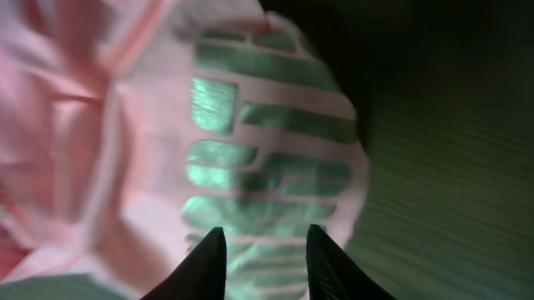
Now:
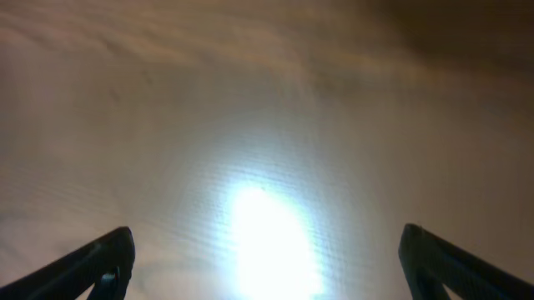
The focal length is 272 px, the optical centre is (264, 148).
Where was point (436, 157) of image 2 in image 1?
out of view
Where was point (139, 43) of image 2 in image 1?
out of view
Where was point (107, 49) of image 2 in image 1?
out of view
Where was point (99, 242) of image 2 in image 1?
on the gripper
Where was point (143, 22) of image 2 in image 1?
out of view
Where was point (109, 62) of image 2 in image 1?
out of view
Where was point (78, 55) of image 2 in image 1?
out of view
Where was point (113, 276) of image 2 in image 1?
on the gripper
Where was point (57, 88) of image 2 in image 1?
out of view
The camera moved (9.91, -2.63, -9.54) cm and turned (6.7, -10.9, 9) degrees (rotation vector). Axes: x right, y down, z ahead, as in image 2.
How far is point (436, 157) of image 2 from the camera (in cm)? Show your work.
Match in image 1: out of view, so can't triangulate
Depth ≈ 18.6 cm
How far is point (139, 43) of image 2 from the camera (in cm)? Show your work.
Match in image 1: out of view, so can't triangulate
Depth ≈ 22.5 cm
